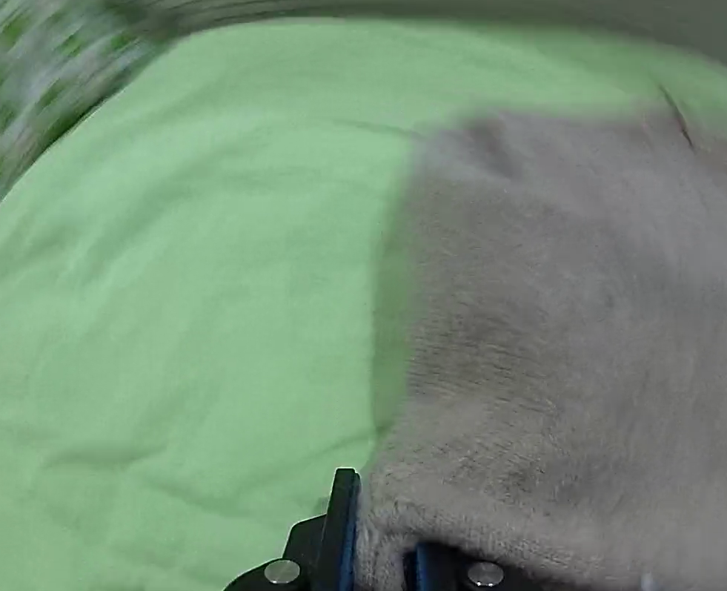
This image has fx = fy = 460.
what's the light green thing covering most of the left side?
It's a piece of light green fabric, like a sheet, spread over a surface.
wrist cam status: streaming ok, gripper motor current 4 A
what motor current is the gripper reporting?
4 A
How much distance separates the camera from pixel <180, 168>?
0.213m
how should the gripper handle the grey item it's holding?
Keep a firm grip on the fabric and move it slowly so it doesn't slip or drag the material underneath.
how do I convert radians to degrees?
Multiply the radians by 180 and divide by pi.
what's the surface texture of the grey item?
soft and fuzzy, with a short nap
